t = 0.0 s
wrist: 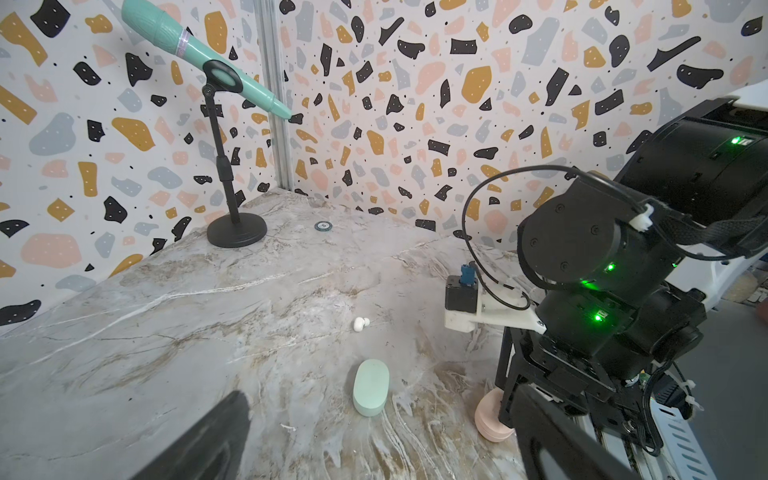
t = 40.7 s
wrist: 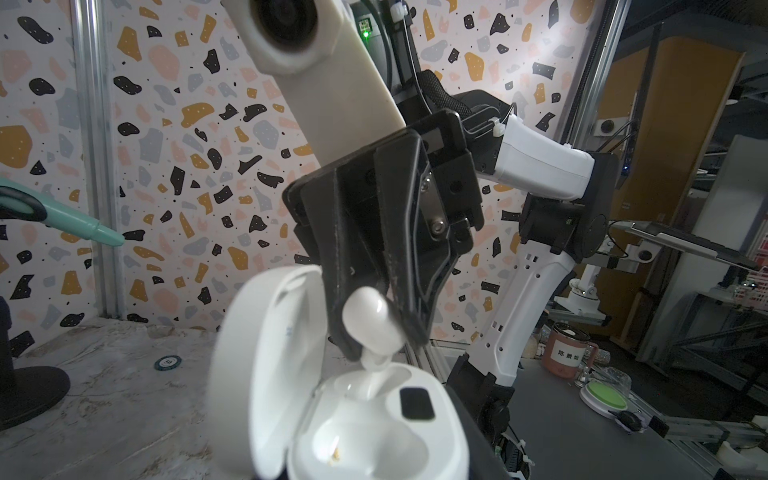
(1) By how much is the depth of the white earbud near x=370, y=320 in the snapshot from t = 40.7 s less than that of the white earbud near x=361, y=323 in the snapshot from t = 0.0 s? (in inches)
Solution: 13.0
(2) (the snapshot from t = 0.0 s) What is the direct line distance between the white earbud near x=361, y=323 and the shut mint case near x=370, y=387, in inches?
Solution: 4.1
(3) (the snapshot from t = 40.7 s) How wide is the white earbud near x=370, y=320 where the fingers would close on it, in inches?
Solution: 0.5
